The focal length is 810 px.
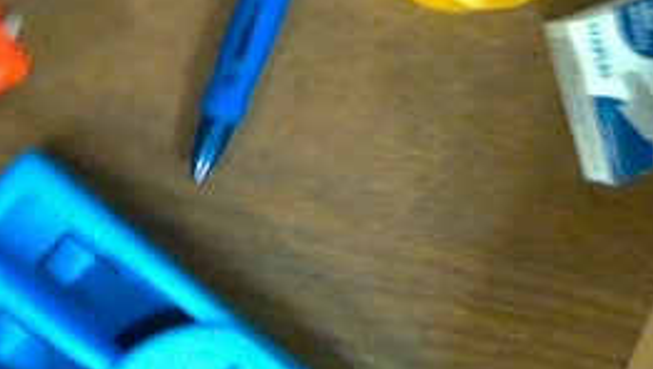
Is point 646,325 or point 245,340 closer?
point 245,340

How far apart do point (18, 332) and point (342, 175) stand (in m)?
0.090

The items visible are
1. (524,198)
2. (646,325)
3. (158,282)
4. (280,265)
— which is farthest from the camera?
(646,325)

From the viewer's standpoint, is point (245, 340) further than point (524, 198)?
No

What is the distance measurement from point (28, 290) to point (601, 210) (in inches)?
6.73

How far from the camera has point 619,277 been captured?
0.860 feet

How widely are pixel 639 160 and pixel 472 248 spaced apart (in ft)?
0.187

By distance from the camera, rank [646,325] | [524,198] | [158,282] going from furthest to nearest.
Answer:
1. [646,325]
2. [524,198]
3. [158,282]

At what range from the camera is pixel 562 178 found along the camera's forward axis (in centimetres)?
24.9

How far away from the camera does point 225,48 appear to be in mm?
203

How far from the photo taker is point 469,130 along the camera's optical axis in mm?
237

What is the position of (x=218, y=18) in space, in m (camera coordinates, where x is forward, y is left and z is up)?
(0.209, 0.028, 0.043)

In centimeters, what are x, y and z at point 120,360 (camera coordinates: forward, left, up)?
(18.7, 4.6, -3.9)

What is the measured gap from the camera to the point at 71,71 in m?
0.199

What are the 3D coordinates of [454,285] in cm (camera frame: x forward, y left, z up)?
(24.2, -3.9, -3.0)

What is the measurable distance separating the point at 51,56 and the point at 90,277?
0.054 m

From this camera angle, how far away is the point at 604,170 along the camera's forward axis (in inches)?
9.51

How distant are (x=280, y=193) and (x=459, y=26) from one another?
7.1 cm

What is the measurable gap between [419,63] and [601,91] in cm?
5.5

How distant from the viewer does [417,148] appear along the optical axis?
23.2 cm

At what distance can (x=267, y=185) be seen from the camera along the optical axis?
0.719 ft

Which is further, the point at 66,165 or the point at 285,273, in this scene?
the point at 285,273

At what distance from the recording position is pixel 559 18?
24.1 cm
